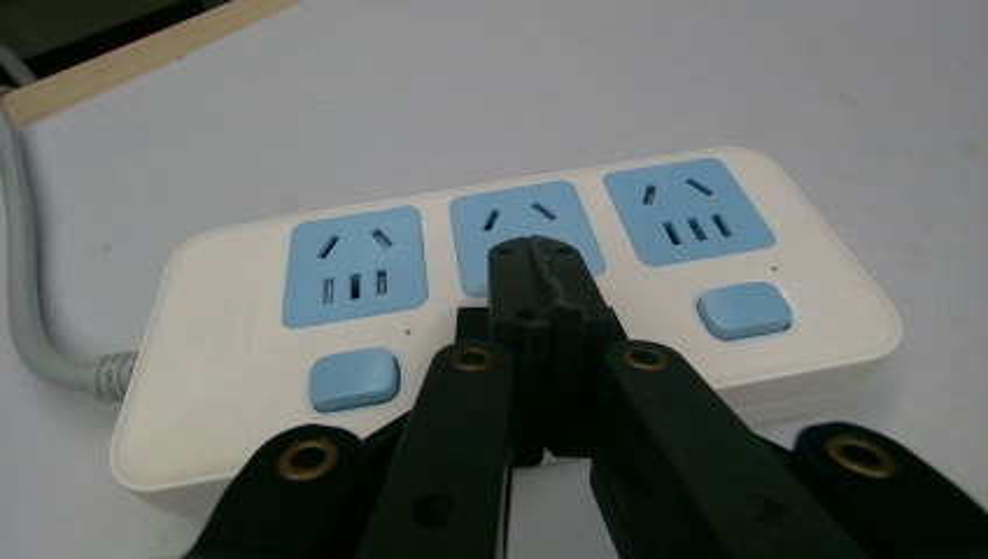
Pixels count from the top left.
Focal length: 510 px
Q1. If a sideways scanning beam hits the power strip after the blue switch button at x=746, y=310, is it travelling toward the left or right?
A. left
B. right
A1. A. left

Q2. If a sideways scanning beam hits the power strip after the blue switch button at x=746, y=310, is it travelling toward the left or right?
A. right
B. left
A2. B. left

